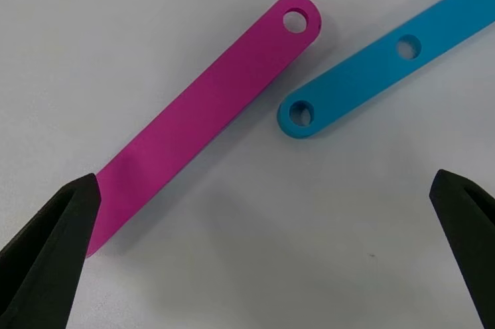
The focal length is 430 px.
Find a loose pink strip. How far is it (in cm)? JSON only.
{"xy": [209, 114], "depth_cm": 16.1}
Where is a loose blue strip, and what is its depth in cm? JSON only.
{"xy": [405, 48], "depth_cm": 17.5}
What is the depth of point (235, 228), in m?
0.17
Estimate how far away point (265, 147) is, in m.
0.17
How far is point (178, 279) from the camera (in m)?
0.17
